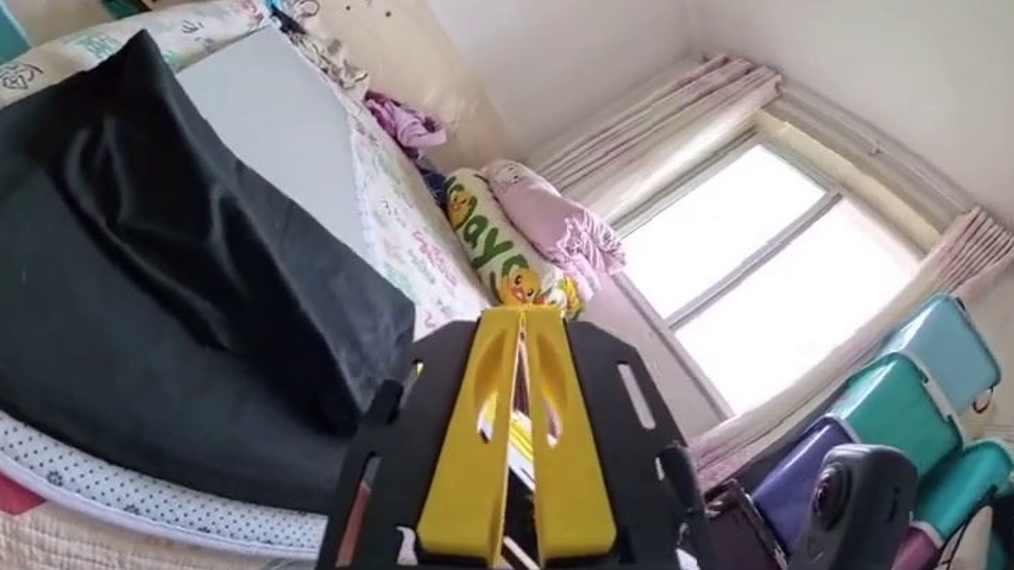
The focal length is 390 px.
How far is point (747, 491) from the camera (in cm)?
110.9
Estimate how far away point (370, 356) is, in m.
0.439
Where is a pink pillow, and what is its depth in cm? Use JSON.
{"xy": [557, 229], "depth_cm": 149.6}
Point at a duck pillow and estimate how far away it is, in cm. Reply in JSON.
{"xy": [502, 257], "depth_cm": 156.2}
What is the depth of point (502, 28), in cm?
201.0
